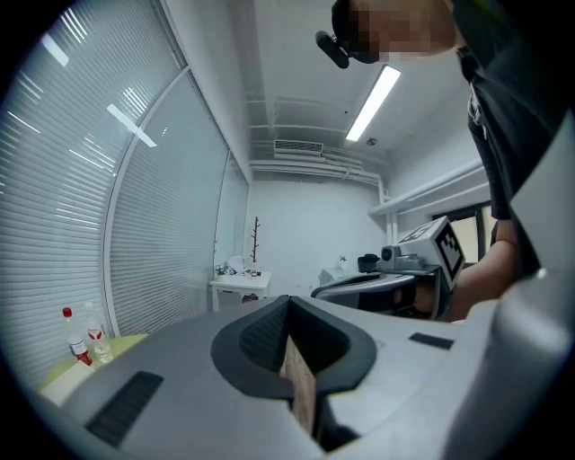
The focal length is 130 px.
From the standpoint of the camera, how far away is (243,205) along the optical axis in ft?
7.929

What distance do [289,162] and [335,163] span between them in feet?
3.048

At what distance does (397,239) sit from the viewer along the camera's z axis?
8.020ft

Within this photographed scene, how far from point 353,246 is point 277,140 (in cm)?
265.1

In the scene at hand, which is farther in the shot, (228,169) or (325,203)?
(325,203)

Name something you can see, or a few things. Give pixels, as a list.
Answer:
- bottles (79, 344)

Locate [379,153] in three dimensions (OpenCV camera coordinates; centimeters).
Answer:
(203.9, -168.6, 240.7)

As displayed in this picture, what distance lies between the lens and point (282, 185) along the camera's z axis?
2906 millimetres

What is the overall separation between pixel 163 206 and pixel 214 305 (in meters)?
1.148

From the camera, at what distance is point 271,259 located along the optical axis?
8.935 ft

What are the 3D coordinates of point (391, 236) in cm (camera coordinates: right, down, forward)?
(227.9, 15.9, 253.1)

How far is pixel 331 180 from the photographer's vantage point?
296.5 centimetres

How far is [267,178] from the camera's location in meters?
2.909

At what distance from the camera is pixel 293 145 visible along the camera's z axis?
2.179 metres

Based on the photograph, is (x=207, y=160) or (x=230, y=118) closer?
(x=207, y=160)

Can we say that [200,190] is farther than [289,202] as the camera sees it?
No

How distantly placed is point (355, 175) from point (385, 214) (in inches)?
45.27

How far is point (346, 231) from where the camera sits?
2.856m
